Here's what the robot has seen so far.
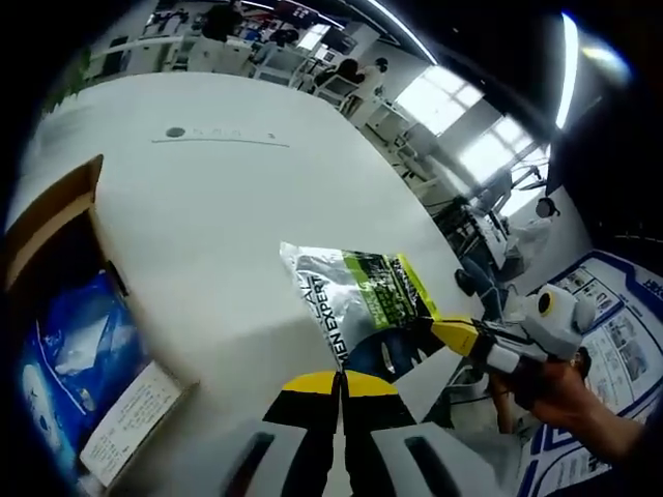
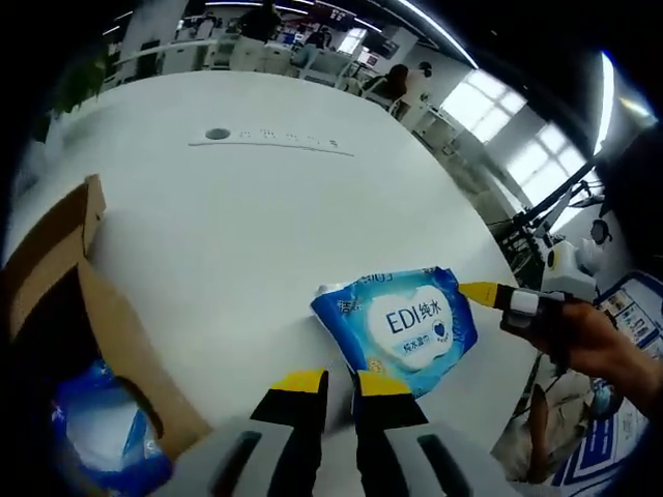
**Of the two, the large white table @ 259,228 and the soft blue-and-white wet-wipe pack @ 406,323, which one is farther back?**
the large white table

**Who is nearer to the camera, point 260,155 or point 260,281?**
point 260,281

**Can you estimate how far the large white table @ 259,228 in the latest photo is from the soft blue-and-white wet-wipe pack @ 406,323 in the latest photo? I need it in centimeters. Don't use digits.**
seventeen centimetres

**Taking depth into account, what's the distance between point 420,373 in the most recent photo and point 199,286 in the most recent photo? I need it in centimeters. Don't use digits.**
twenty centimetres

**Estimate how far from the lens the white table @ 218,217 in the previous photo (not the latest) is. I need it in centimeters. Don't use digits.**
twenty-four centimetres

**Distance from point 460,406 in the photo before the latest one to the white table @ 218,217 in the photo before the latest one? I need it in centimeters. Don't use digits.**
ninety-one centimetres

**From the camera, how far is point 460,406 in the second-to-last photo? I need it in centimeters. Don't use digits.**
sixty-one centimetres

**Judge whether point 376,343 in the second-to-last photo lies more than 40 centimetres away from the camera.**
no

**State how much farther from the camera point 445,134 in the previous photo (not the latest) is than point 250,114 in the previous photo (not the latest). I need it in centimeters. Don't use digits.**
three hundred centimetres

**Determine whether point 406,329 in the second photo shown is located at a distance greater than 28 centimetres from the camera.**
no

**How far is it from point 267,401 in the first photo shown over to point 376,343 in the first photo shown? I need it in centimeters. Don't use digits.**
twelve centimetres

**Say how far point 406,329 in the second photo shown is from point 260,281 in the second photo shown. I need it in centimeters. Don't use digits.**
thirteen centimetres

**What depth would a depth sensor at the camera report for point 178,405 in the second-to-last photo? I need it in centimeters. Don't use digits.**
twelve centimetres

